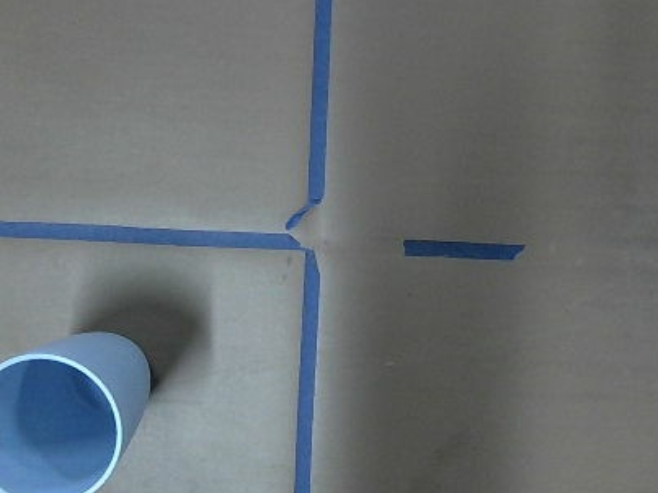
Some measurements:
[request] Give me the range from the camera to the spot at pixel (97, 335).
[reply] It's roughly 461 mm from the lens.
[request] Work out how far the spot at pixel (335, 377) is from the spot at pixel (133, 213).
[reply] Looks like 163 mm.
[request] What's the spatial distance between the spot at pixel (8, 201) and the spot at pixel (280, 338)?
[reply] They're about 188 mm apart.
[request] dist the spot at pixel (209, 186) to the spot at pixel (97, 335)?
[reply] Straight line: 112 mm.
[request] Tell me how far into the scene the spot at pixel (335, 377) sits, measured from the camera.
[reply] Its depth is about 479 mm.
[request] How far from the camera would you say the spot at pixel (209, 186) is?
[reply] Roughly 467 mm from the viewpoint.
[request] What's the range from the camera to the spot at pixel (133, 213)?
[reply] 471 mm or so.
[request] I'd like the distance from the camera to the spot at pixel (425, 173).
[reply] It's roughly 462 mm from the lens.
